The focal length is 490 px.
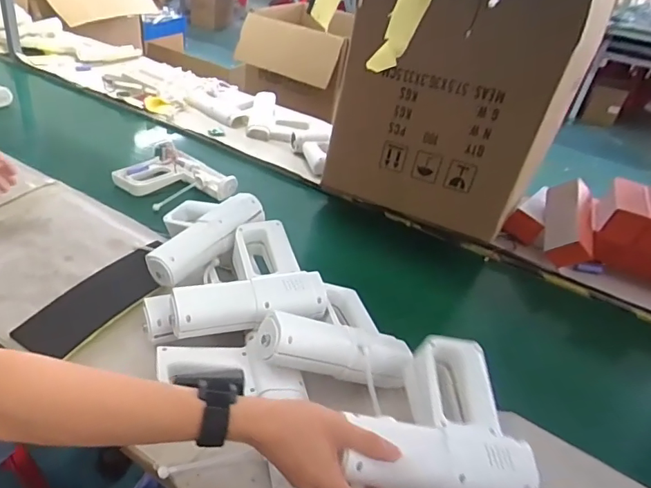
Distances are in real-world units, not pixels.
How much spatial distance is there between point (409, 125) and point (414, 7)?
410 millimetres

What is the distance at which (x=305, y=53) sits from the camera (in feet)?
5.75

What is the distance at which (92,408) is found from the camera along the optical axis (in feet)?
1.18

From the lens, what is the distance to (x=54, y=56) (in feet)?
4.81

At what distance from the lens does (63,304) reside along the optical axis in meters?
0.76

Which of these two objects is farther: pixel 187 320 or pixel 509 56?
pixel 509 56

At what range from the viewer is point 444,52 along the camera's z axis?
2.770 ft

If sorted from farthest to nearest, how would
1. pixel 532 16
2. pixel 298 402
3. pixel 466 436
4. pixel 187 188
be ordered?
pixel 187 188
pixel 532 16
pixel 466 436
pixel 298 402

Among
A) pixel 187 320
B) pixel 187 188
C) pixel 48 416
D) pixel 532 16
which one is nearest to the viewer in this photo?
pixel 48 416

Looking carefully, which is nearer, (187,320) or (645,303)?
(187,320)

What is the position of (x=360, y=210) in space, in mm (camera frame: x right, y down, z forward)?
(68, -69, 1114)

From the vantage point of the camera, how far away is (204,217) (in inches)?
29.46

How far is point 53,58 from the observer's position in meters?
1.45

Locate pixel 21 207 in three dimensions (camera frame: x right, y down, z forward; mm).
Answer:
(-567, -70, 842)

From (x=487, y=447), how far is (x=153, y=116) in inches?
44.04

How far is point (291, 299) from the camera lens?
0.64 metres

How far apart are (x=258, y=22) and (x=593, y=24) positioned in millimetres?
1117

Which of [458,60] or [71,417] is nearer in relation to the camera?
[71,417]

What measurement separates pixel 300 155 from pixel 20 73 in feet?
3.21

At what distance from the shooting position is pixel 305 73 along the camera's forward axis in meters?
1.80

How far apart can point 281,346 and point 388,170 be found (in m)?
0.51

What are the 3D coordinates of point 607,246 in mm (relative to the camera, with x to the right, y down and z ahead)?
(570, 13, 1119)

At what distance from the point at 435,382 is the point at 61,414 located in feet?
1.27
